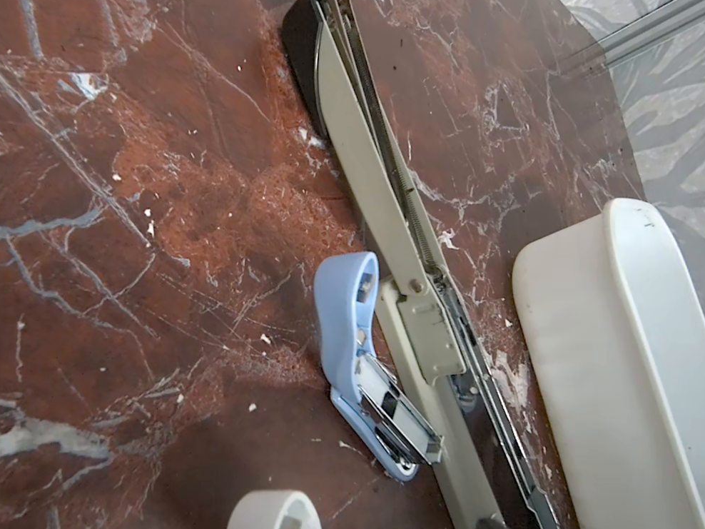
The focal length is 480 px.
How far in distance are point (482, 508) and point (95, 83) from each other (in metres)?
0.247

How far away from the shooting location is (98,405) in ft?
0.426

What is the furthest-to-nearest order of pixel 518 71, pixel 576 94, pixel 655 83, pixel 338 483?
1. pixel 655 83
2. pixel 576 94
3. pixel 518 71
4. pixel 338 483

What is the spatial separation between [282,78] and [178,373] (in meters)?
0.148

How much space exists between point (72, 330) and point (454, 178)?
10.72 inches

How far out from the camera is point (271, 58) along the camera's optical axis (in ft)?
0.771

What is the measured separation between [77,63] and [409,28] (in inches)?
10.13

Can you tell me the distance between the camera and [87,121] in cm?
15.0

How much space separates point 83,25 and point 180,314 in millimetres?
105

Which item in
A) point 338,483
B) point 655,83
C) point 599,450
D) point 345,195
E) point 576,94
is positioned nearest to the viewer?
point 338,483

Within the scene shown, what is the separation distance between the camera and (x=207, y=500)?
15.0cm

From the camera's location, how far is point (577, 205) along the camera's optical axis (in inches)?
20.56

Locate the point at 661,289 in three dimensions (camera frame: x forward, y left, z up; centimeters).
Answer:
(43.6, -22.4, -1.8)

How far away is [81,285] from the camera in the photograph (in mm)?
134

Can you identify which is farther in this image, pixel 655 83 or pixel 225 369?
pixel 655 83

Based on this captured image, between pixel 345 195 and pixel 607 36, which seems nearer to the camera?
pixel 345 195

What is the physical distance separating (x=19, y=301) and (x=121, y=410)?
0.043 m

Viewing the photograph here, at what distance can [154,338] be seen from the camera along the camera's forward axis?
14.9 centimetres

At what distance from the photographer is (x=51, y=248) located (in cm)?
13.0

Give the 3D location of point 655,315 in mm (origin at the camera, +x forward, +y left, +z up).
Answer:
(441, -222, -37)

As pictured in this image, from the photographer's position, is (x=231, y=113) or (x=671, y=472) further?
(x=671, y=472)

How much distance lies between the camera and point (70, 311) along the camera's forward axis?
13.0 centimetres

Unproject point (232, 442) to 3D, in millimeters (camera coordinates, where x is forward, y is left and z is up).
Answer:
(163, 43, -59)
